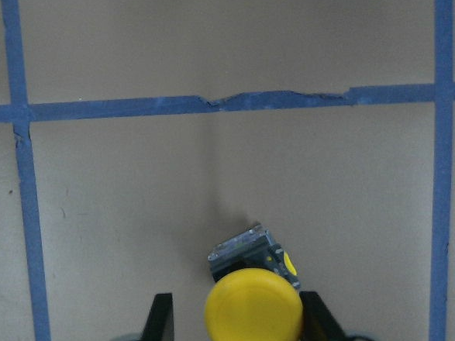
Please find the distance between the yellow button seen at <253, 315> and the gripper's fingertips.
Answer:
1.4 cm
